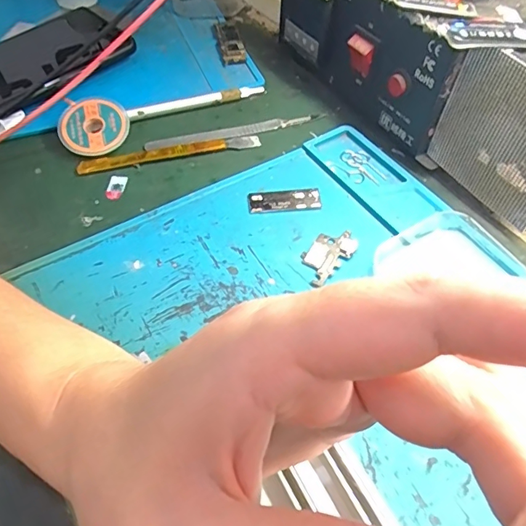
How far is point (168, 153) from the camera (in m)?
0.311
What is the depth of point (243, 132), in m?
0.325
